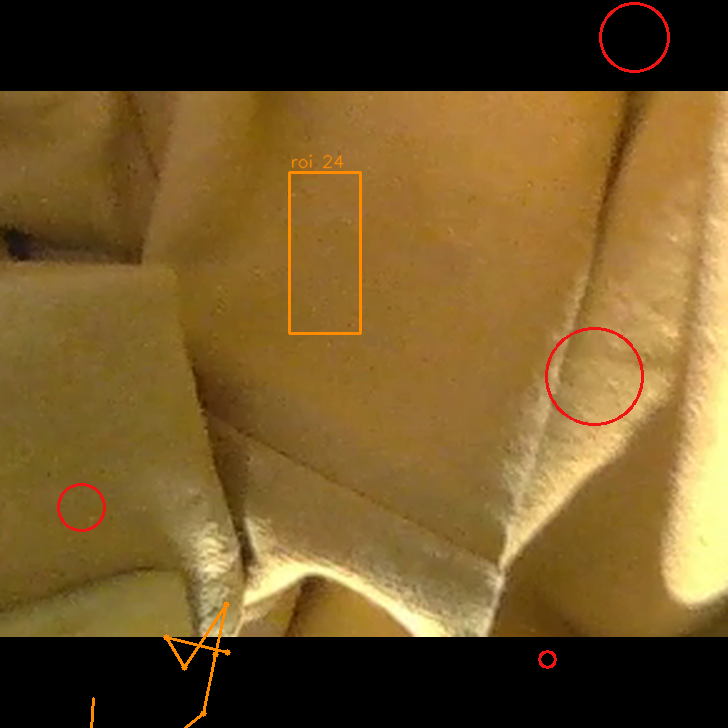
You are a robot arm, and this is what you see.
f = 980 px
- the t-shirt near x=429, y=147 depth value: 10.5 cm
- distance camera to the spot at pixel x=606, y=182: 10.1 cm
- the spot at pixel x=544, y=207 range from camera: 10.2 cm
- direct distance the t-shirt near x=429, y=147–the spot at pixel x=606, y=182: 2.0 cm
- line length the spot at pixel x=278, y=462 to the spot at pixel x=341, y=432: 0.7 cm
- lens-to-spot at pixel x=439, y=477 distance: 10.1 cm
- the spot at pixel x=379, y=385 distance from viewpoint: 10.3 cm
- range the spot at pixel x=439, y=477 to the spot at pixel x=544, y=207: 3.0 cm
